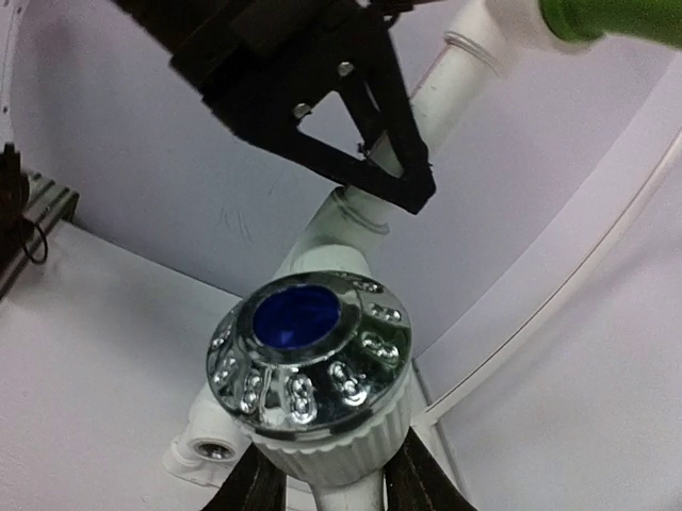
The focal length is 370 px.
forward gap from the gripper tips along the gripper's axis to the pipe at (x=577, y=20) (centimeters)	4.4
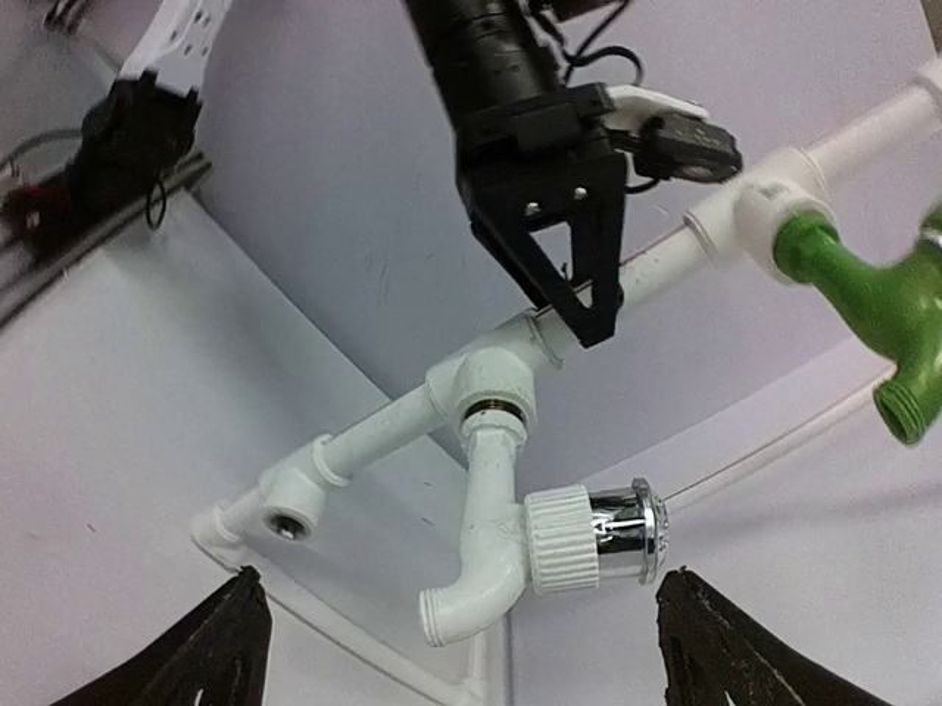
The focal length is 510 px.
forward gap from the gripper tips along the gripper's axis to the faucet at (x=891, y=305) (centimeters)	4.3
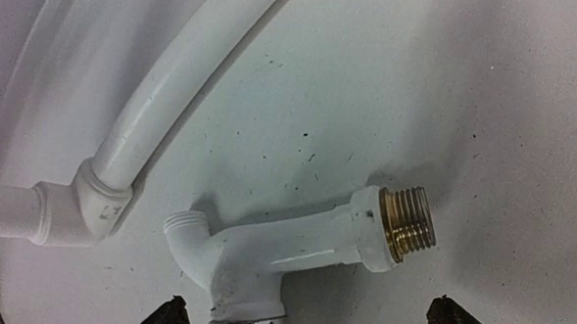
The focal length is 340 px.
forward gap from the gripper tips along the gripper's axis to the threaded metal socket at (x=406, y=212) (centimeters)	2.0
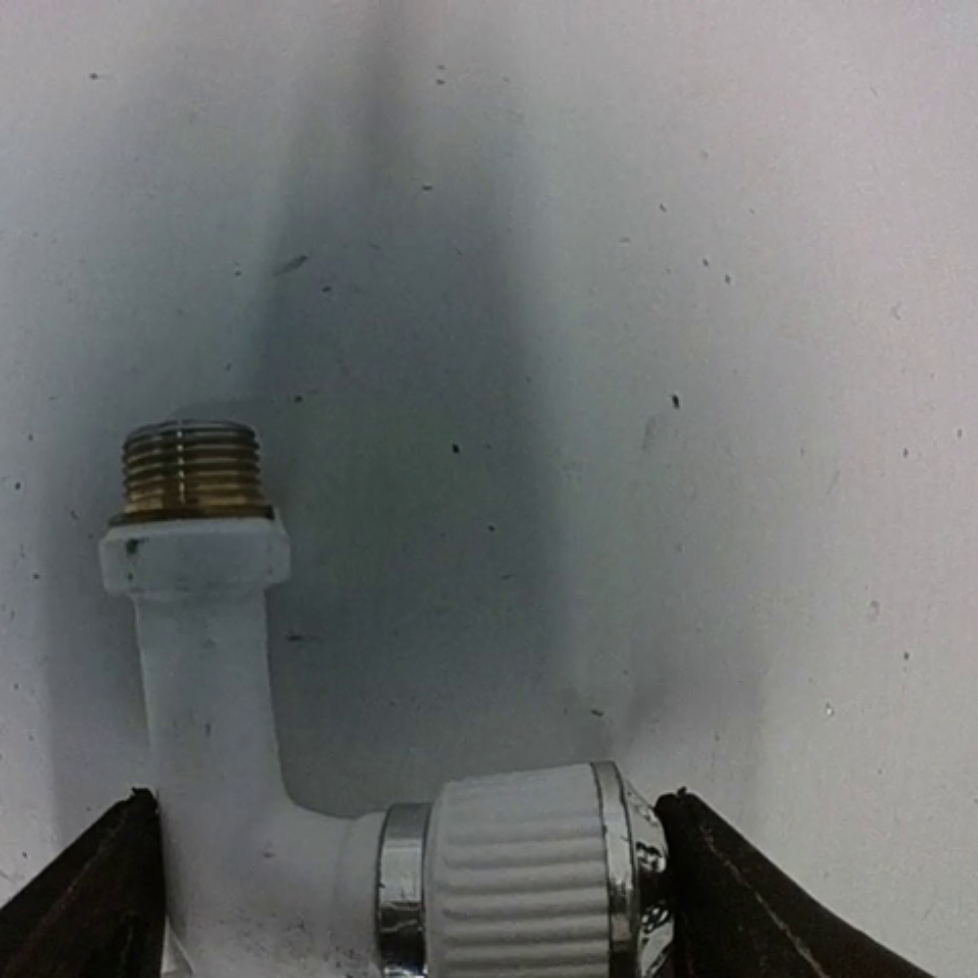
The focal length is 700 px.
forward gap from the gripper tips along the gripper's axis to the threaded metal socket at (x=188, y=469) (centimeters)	3.1
